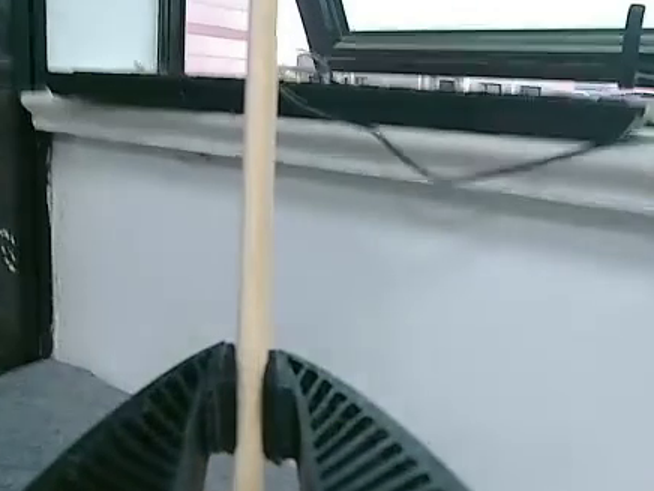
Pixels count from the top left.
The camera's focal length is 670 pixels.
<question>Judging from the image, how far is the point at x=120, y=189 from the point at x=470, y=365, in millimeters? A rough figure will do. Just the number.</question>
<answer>358</answer>
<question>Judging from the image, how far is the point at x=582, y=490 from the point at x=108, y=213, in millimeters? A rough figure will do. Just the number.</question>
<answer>458</answer>
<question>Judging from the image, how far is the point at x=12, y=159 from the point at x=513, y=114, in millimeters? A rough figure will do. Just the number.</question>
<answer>479</answer>
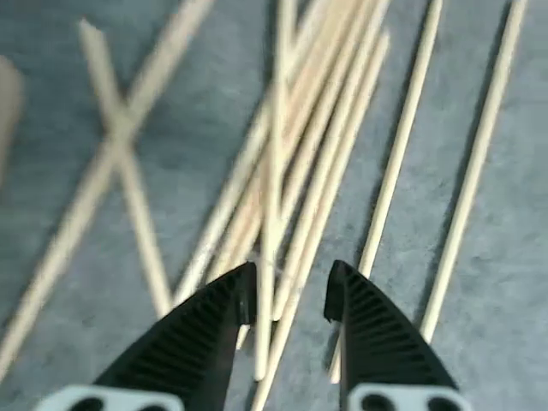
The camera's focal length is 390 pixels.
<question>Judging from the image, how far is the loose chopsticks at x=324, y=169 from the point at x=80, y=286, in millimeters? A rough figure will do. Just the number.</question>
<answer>120</answer>
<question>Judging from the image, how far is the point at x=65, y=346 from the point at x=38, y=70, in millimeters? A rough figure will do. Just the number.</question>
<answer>121</answer>
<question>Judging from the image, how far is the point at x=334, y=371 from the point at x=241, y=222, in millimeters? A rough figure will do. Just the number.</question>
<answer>84</answer>
